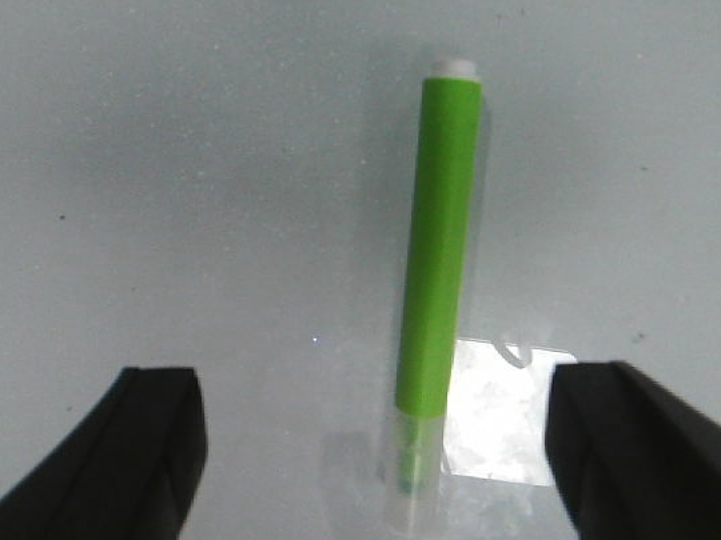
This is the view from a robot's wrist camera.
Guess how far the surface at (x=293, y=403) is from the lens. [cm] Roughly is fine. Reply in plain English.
The surface at (x=293, y=403) has a depth from the camera of 20 centimetres.
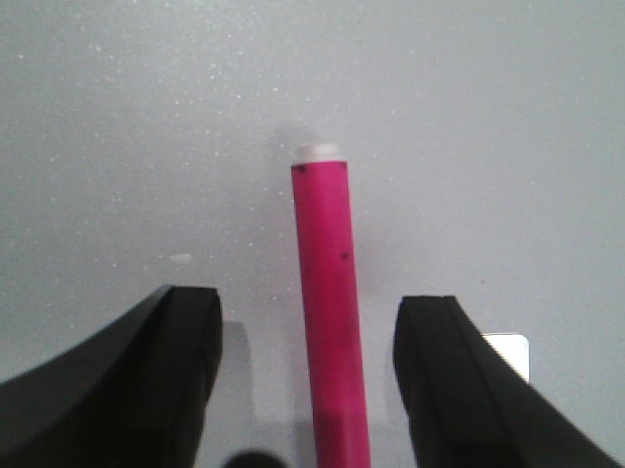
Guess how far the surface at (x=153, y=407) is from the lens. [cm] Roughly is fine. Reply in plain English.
The surface at (x=153, y=407) has a depth from the camera of 8 centimetres.
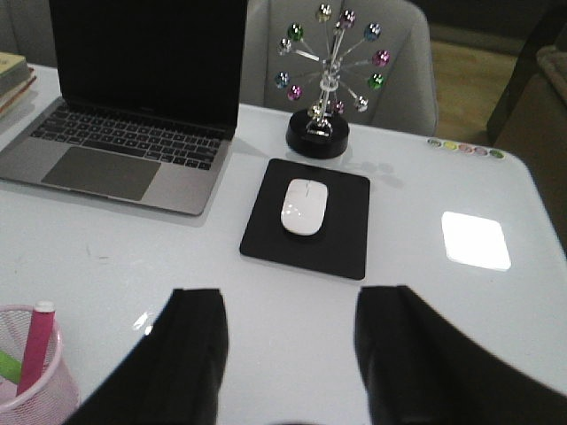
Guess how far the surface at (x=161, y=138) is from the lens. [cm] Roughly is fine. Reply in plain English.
The surface at (x=161, y=138) has a depth from the camera of 69 centimetres.
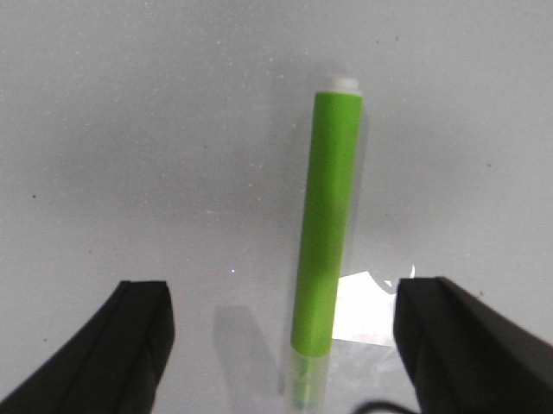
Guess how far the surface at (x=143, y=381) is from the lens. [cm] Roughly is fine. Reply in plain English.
The surface at (x=143, y=381) has a depth from the camera of 8 centimetres.
